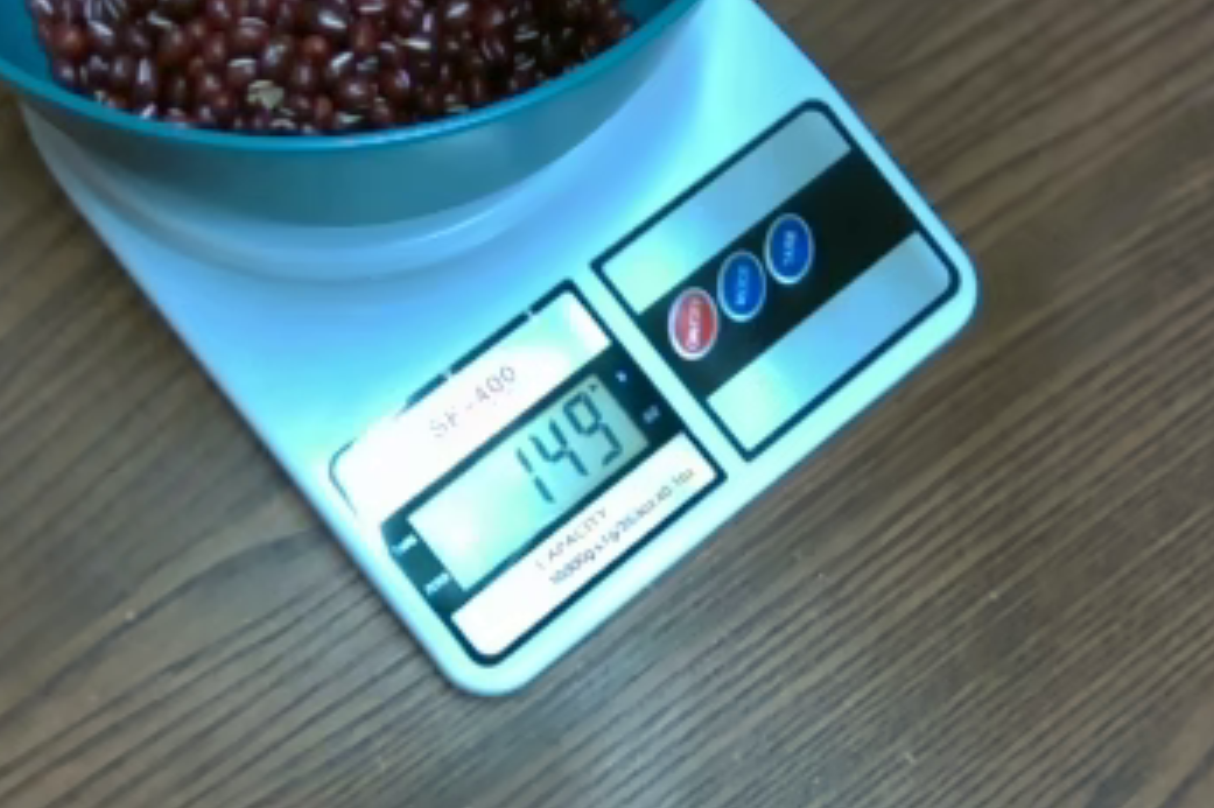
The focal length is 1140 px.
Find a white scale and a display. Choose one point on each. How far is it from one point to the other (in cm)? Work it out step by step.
White scale: at (537, 372), depth ≈ 24.7 cm
Display: at (537, 473), depth ≈ 24.4 cm
Offset in the image plane ≈ 2.2 cm
Depth offset = 24.7 - 24.4 = 0.3 cm
Total distance = sqrt(offset in the image plane^2 + depth offset^2) = sqrt(2.2^2 + 0.3^2) = 2.2 cm
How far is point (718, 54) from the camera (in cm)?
25.8
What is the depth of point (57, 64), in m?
0.22
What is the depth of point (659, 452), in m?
0.25
